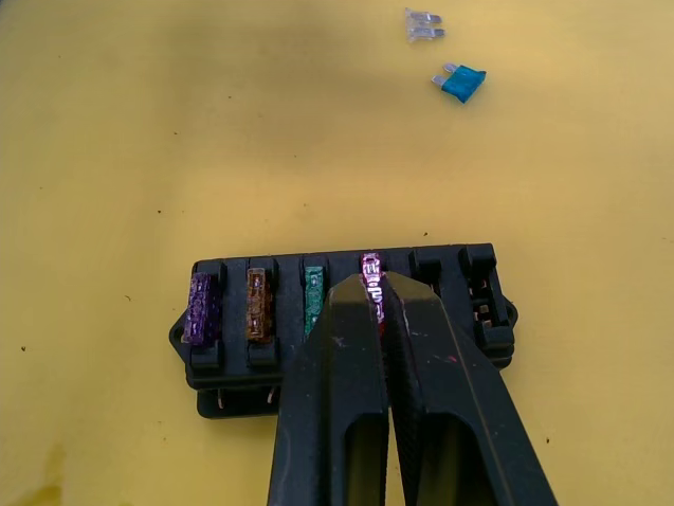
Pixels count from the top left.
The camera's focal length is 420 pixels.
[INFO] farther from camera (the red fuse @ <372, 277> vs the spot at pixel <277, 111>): The spot at pixel <277, 111>.
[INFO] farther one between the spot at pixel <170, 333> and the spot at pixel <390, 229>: The spot at pixel <390, 229>.
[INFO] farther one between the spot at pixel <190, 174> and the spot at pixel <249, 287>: The spot at pixel <190, 174>.
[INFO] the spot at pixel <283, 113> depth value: 17.3 centimetres.
